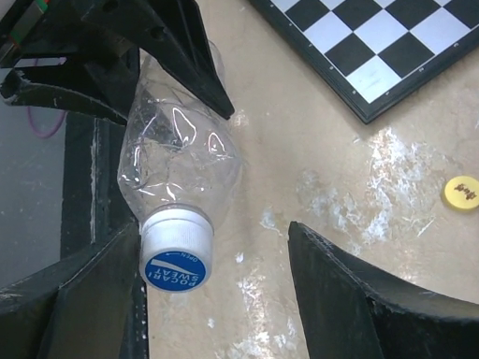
**Would lifting the chessboard at pixel (379, 24) straight up in the picture leave it on the left side of the image?
A) yes B) no**
B)

**A curtain is raised over the photo from its bottom edge. Which of the white cap at pixel (177, 235) or the bottle at pixel (180, 167) gets covered first?
A) the white cap B) the bottle**
A)

**Should the camera pan left to bring the yellow cap at pixel (464, 191) to the centre of the shot?
A) no B) yes**
A)

**If a sideways scanning beam hits the yellow cap at pixel (464, 191) after the white cap at pixel (177, 235), is it travelling toward the left or right?
A) right B) left**
A)

**Two boxes are each made to snugly fit one item, the bottle at pixel (180, 167) or the yellow cap at pixel (464, 191). Which box is made for the bottle at pixel (180, 167), the smaller box or the bigger box?
A) the smaller box B) the bigger box**
B)

**To make the yellow cap at pixel (464, 191) as far from the camera as the bottle at pixel (180, 167), which way would the yellow cap at pixel (464, 191) need to move, toward the camera or away from the camera?
A) toward the camera B) away from the camera**
A)

